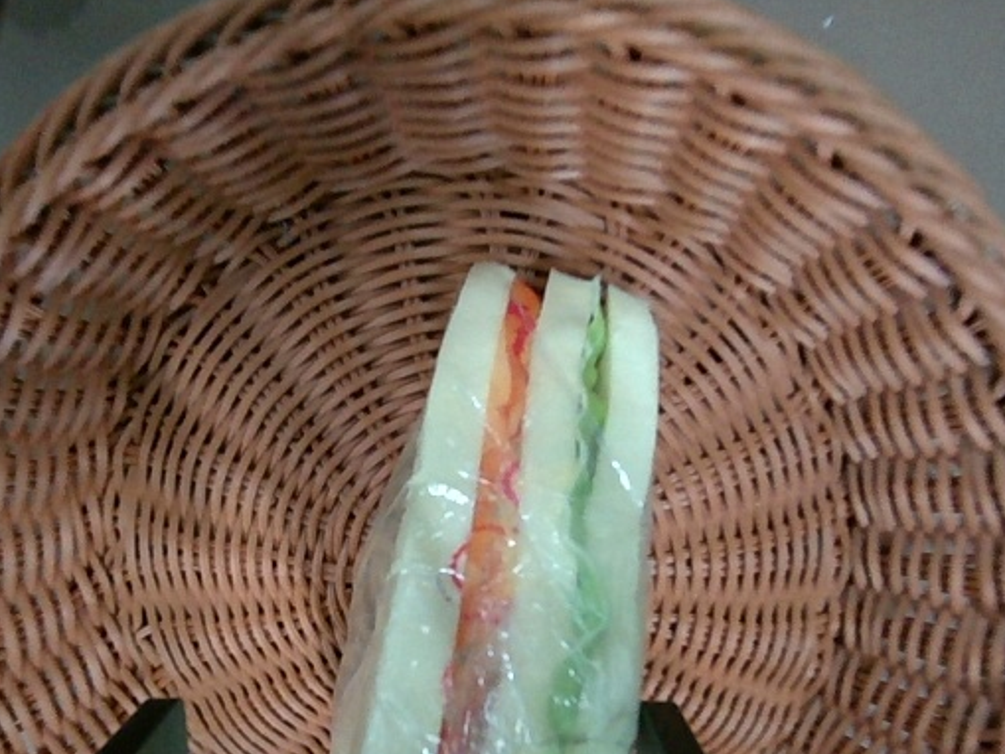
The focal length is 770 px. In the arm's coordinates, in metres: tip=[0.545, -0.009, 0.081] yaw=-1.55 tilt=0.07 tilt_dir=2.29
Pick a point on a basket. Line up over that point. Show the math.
Basket: pixel (174, 326)
Spot straight below the gripper: (418, 711)
Offset right in the picture ≈ -0.073 m
Offset up in the picture ≈ 0.080 m
Picture right, in the arm's axes = (cos(yaw), sin(yaw)) = (cos(-1.55), sin(-1.55)) = (0.021, -1.000)
Picture up, in the arm's axes = (-sin(yaw), cos(yaw)) = (1.000, 0.021)
Move = offset right * picture right + offset up * picture up = -0.073 * (0.021, -1.000) + 0.080 * (1.000, 0.021) = (0.078, 0.075) m
New position = tip + move = (0.545, -0.009) + (0.078, 0.075) = (0.623, 0.066) m
Distance to move = sqrt(0.078^2 + 0.075^2) = 0.108 m
Lined up before moving (within 0.02 m)? 0.108 >= 0.02, so no
